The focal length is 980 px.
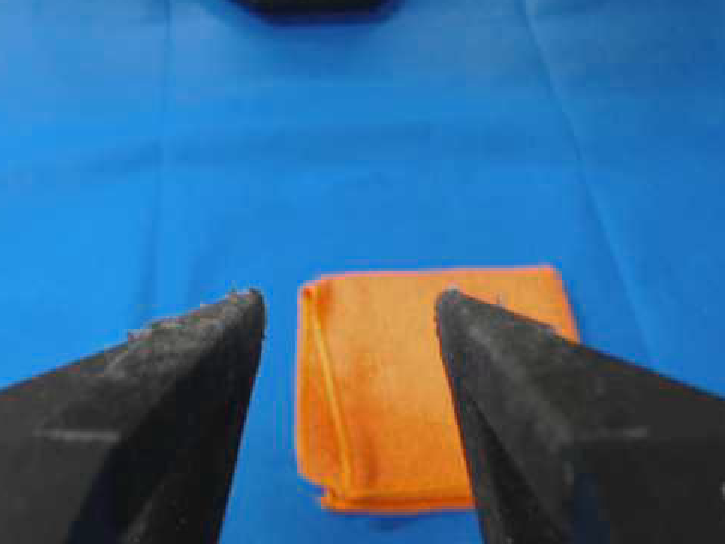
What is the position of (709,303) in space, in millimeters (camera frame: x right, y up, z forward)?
(199, -18, 562)

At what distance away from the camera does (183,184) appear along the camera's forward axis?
0.633 m

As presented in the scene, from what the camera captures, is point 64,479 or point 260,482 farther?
point 260,482

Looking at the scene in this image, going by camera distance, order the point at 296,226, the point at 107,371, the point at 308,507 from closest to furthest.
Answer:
the point at 107,371 < the point at 308,507 < the point at 296,226

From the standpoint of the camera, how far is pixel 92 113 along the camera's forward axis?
2.236ft

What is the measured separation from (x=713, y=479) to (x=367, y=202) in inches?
21.50

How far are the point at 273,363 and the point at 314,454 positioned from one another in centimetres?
6.9

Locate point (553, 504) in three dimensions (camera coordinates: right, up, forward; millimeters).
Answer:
(18, -22, 93)

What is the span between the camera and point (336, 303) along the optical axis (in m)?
0.545

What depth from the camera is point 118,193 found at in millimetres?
627

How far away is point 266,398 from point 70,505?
1.439 feet

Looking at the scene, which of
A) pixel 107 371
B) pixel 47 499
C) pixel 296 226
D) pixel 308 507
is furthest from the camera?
pixel 296 226

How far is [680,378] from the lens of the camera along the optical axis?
52.4 cm

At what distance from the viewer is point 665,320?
55.3 centimetres

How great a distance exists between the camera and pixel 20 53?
2.396ft

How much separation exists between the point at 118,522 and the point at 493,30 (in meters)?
0.705

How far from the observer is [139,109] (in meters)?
0.686

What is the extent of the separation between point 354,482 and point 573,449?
15.07 inches

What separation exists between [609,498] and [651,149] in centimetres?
61.3

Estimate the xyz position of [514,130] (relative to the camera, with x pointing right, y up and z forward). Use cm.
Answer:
(10.4, 9.7, 67.1)

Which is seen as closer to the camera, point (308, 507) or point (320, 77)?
point (308, 507)

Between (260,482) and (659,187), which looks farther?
(659,187)

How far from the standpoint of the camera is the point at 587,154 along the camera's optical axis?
0.654m
